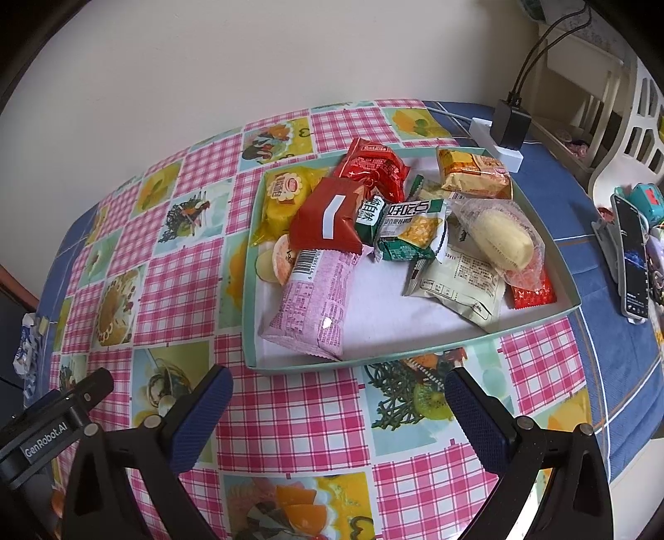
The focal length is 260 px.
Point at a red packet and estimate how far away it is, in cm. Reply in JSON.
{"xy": [372, 163], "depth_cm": 23.3}
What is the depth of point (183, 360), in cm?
21.0
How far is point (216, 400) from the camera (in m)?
0.087
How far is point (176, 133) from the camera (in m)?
0.375
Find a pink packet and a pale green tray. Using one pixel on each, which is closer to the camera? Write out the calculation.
Pink packet: pixel (307, 325), depth ≈ 17.6 cm
Pale green tray: pixel (409, 152), depth ≈ 27.0 cm
Depths: 17.6 < 27.0
Closer: pink packet
